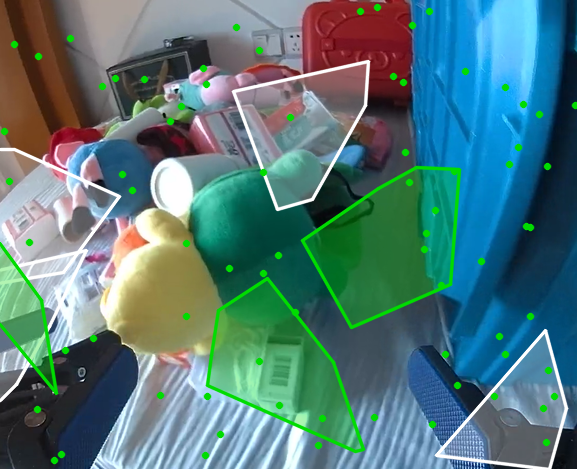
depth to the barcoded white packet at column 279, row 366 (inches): 9.5
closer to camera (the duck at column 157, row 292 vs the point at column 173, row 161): duck at column 157, row 292
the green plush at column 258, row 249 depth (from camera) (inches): 8.6
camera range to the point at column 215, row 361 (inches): 10.7
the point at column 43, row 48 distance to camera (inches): 26.3
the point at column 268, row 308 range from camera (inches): 9.3
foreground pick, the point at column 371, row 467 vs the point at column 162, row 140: point at column 371, row 467
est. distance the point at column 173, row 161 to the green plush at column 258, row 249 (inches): 4.1
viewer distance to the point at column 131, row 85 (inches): 29.4
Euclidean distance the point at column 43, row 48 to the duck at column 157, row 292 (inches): 40.1
